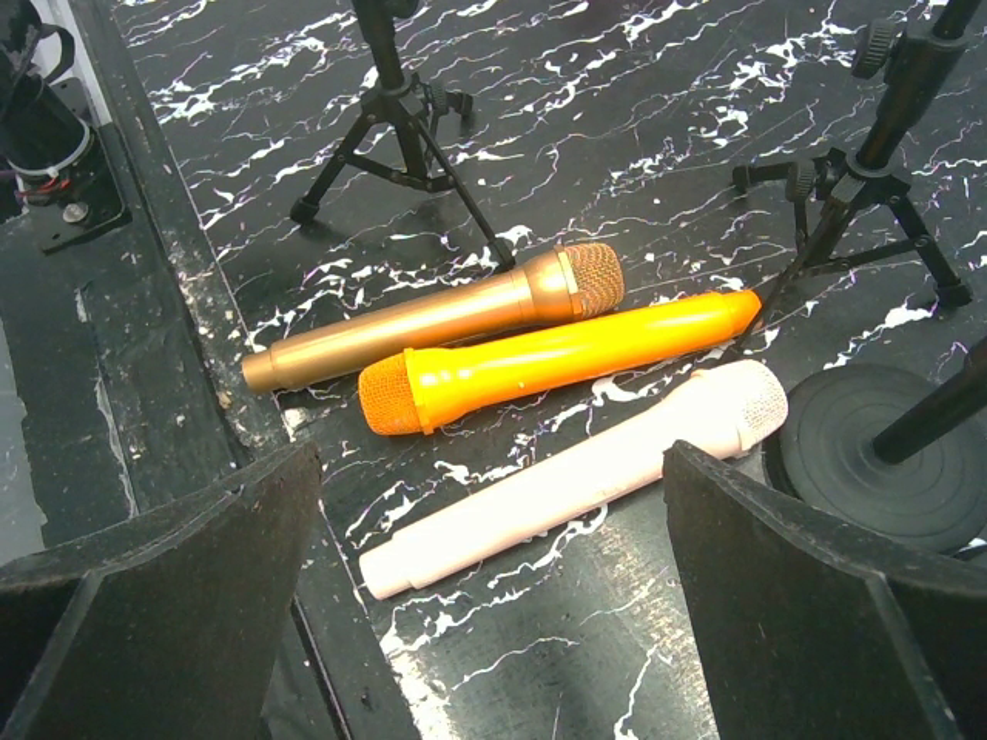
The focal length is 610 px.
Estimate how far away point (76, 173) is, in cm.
48.4
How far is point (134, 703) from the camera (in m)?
0.074
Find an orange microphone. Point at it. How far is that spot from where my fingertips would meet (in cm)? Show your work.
Where the fingertips would meet: pixel (488, 456), depth ~ 14.9 cm
Orange microphone: pixel (420, 389), depth ~ 32.2 cm
Ahead = object depth - fingertip depth = 32.2 - 14.9 = 17.3 cm
Right of the fingertips ~ -3.8 cm
Down from the fingertips ~ -1.3 cm
Straight-line distance = sqrt(ahead**2 + right**2 + down**2) = sqrt(17.3**2 + (-3.8)**2 + (-1.3)**2) = 17.8 cm
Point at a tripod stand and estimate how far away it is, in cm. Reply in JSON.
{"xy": [409, 104], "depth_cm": 35.8}
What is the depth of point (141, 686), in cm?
7.5
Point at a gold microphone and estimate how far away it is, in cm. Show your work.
Pixel: (571, 284)
Edges: (242, 362), (621, 270)
Size in pixels = sqrt((621 - 242)**2 + (362 - 270)**2) = 390 px
Actual size ~ 23.3 cm
Distance from the camera = focal length * actual size / size in pixels = 610 * 23.3 / 390 = 36.4 cm
